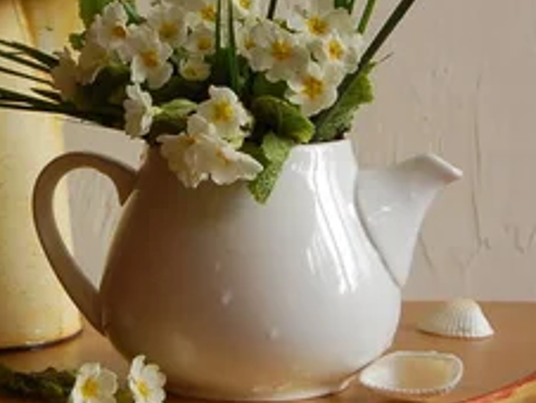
Input: What's your best estimate of how long the seashell near (413,375) is? Roughly is fine.
Output: about 5 cm
